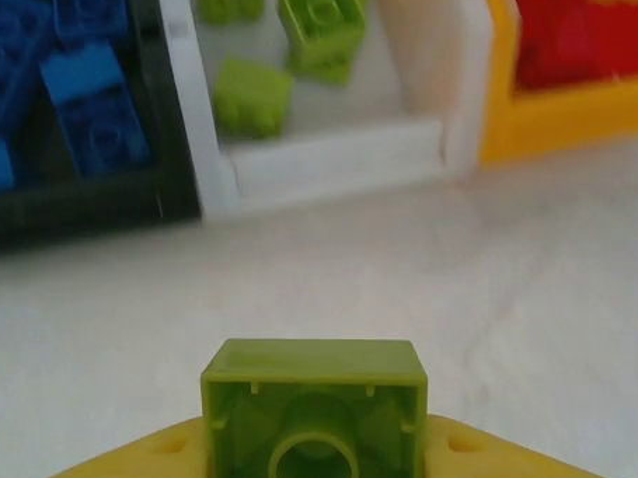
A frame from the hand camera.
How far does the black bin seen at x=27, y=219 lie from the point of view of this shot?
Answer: roughly 0.210 m
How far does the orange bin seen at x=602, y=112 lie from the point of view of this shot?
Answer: roughly 0.244 m
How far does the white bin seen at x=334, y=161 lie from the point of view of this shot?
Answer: roughly 0.227 m
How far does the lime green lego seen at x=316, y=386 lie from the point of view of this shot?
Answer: roughly 0.083 m
